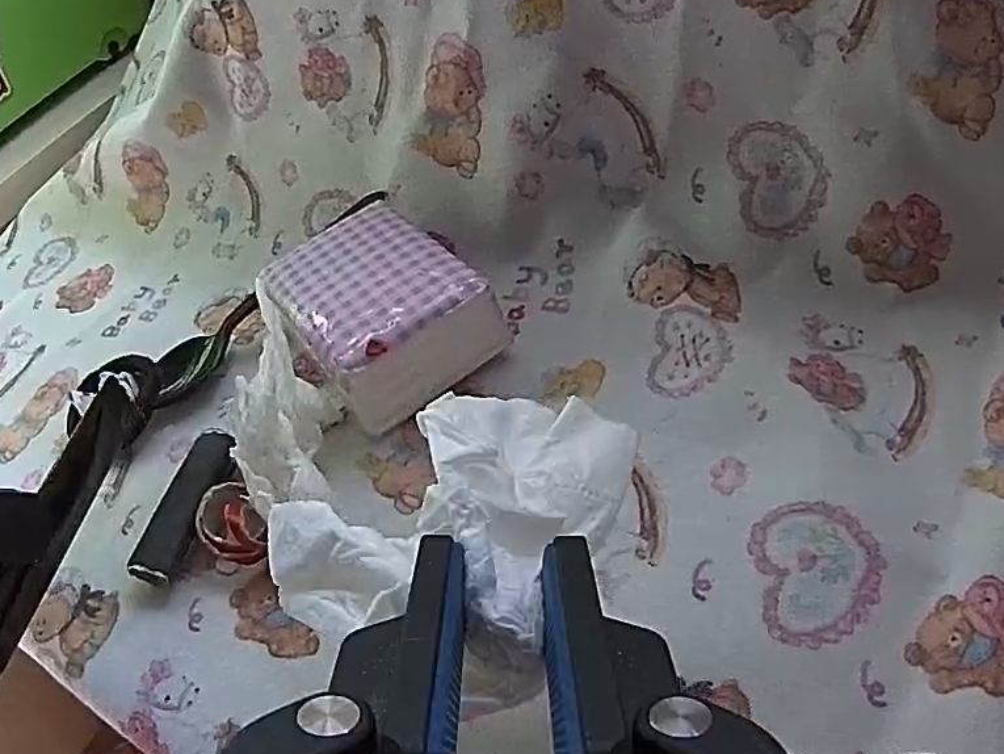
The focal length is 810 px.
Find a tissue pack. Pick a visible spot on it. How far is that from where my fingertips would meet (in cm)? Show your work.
Where the fingertips would meet: at (508, 574), depth ≈ 12.9 cm
Tissue pack: at (374, 300), depth ≈ 23.2 cm
Ahead = object depth - fingertip depth = 23.2 - 12.9 = 10.3 cm
Right of the fingertips ≈ -3.8 cm
Down from the fingertips ≈ -5.2 cm
Distance = sqrt(ahead^2 + right^2 + down^2) = sqrt(10.3^2 + (-3.8)^2 + (-5.2)^2) = 12.1 cm
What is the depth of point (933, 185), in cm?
20.8
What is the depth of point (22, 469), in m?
0.254
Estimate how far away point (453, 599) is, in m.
0.105
